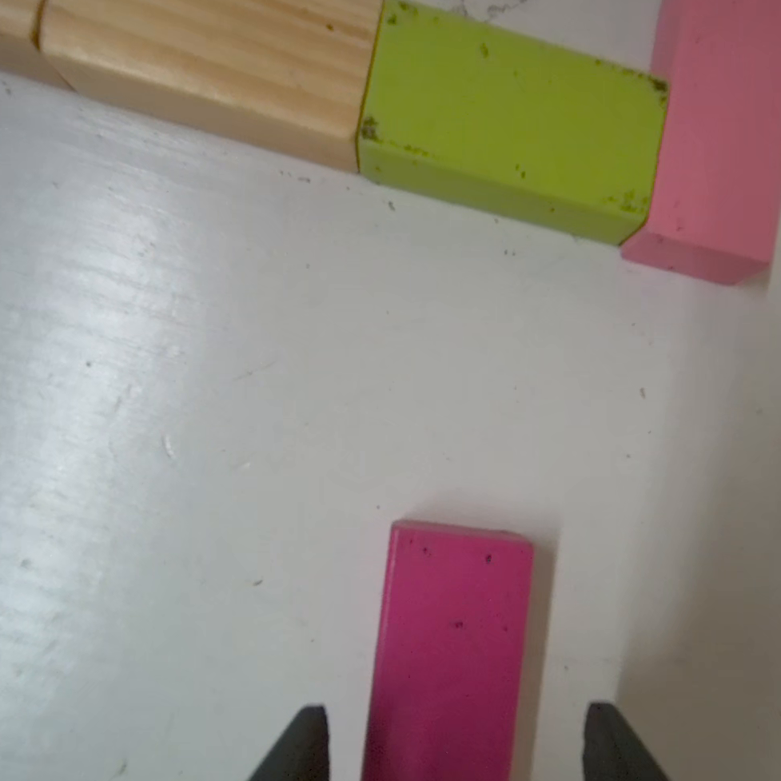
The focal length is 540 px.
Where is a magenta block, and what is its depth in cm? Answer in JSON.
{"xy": [444, 630], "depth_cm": 10.6}
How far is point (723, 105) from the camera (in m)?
0.12
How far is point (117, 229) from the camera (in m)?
0.11
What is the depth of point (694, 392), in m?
0.13
